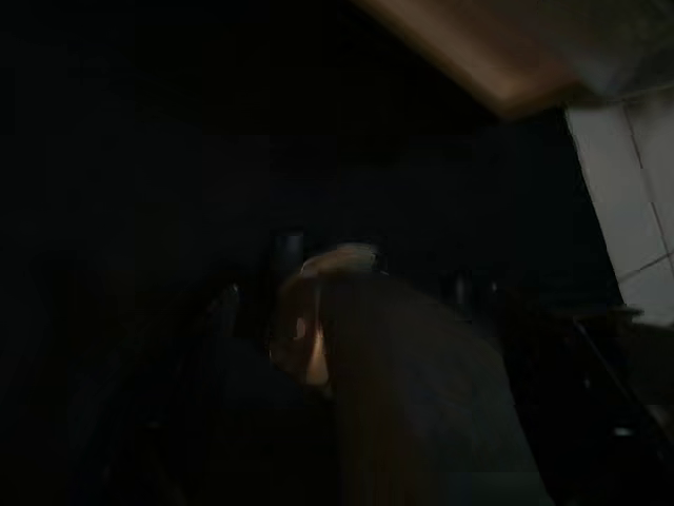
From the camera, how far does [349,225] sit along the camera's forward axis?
2.162 feet

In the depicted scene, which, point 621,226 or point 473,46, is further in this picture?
point 621,226

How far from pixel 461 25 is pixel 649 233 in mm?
562

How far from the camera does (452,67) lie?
0.622 metres

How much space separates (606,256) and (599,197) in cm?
11.0

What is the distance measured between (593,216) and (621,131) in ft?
0.570

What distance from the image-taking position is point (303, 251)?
64.1 cm

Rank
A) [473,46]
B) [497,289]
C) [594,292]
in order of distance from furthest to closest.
[594,292], [473,46], [497,289]

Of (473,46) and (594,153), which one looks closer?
(473,46)

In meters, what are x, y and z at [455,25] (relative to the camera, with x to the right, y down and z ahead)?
(0.152, -0.293, 0.562)

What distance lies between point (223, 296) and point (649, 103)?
0.960m

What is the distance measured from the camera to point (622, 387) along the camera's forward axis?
71 millimetres

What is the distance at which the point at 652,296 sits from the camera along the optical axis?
2.681 feet

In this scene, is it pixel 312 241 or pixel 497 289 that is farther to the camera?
pixel 312 241

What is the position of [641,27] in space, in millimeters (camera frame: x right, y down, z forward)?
(236, -173, 335)

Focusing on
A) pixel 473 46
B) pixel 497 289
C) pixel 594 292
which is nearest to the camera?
pixel 497 289

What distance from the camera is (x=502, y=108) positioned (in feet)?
2.179

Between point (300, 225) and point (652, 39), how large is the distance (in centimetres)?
44.8

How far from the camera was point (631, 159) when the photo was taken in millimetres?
801

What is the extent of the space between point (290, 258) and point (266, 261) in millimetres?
35

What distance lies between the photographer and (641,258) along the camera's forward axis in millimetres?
808

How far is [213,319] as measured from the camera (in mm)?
94

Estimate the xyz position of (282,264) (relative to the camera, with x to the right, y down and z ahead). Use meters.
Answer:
(-0.083, 0.022, 0.627)
